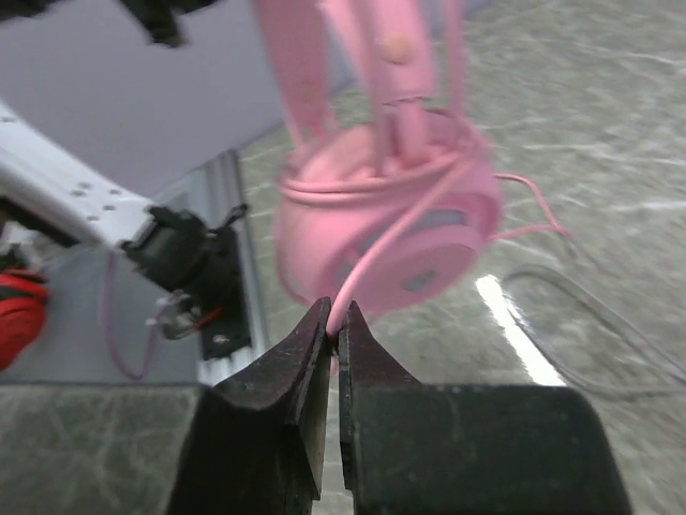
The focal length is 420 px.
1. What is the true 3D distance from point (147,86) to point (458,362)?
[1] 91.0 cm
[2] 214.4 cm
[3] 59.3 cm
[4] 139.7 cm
3
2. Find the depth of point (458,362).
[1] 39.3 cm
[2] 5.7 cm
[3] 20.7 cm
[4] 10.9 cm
1
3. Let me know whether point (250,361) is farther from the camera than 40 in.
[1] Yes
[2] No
2
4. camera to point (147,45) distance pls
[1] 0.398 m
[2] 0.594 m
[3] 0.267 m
2
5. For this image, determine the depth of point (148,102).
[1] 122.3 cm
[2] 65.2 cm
2
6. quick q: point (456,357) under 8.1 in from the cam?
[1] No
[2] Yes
1
